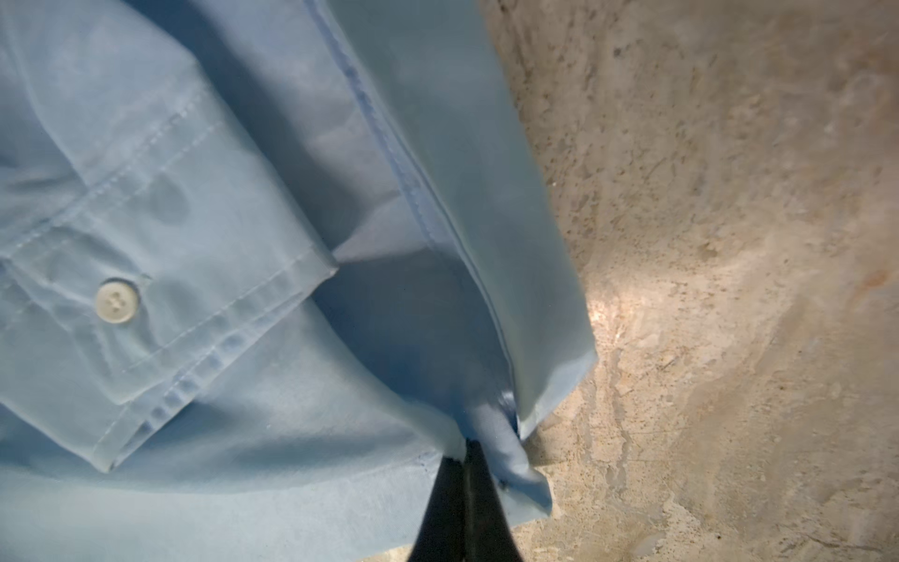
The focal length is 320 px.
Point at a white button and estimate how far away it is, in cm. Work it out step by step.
Position in the image: (117, 295)
Opposite edges: (117, 281), (117, 323)
Size in pixels = 323 - 281 = 42 px
True size: about 1.2 cm
Distance from the camera = focal length * true size / size in pixels = 320 * 1.2 / 42 = 9.1 cm
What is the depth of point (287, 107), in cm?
8.2
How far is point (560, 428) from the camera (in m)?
0.132
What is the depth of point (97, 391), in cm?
9.7
